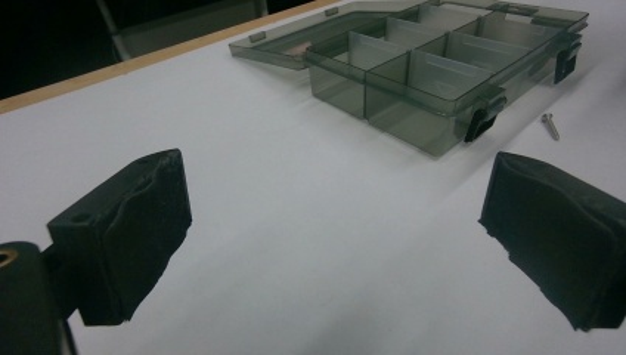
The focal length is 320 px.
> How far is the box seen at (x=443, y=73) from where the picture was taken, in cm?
22.2 cm.
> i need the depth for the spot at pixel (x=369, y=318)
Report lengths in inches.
5.3 in.
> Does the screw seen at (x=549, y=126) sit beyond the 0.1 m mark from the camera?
Yep.
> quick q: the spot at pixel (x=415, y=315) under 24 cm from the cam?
Yep.
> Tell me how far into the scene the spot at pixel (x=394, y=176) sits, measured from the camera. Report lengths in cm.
19.8 cm.
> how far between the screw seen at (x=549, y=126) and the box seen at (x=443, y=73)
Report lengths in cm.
8.3 cm.
